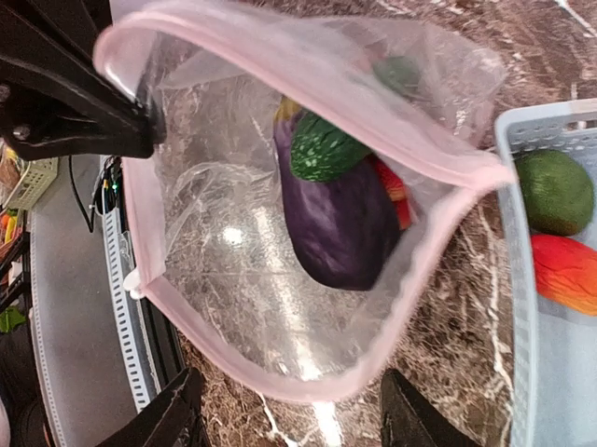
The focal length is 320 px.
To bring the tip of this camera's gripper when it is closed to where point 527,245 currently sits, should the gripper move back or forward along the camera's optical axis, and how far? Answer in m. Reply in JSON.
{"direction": "forward", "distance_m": 0.065}

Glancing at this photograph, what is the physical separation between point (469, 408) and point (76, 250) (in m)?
0.641

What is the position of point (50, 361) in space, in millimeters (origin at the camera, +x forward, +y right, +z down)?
(509, -513, 296)

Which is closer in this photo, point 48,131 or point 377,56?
point 48,131

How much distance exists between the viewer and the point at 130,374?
39.0 cm

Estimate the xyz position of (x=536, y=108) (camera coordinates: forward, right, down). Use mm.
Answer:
(166, 171, -80)

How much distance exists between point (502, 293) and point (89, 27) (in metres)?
0.311

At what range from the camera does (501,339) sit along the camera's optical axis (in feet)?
0.719

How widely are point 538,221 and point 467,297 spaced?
0.090 meters

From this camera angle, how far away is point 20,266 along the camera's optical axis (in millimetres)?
645

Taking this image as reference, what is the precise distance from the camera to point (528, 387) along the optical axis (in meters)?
0.146

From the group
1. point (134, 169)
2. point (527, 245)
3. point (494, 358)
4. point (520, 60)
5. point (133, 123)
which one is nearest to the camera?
point (133, 123)

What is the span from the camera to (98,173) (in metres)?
0.515

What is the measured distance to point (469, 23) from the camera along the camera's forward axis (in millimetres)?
275

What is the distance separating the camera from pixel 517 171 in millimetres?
194

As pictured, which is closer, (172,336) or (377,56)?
(377,56)

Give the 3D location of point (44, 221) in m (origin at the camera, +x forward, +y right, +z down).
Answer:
(0.607, -0.585, -0.007)

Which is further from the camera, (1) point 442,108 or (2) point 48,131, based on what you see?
(1) point 442,108

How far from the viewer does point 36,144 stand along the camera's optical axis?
9.2 centimetres

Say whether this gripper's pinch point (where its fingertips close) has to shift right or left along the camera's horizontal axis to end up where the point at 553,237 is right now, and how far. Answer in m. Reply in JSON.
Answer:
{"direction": "right", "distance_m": 0.195}

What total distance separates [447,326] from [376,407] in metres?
0.098

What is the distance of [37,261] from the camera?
594 millimetres

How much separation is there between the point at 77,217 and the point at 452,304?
2.037ft

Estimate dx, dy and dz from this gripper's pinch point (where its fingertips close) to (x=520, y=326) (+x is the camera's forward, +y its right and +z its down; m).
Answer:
(0.099, 0.177, 0.027)

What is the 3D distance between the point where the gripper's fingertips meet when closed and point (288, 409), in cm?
23.8

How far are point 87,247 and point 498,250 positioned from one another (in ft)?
1.955

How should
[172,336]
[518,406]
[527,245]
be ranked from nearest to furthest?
[527,245] → [518,406] → [172,336]
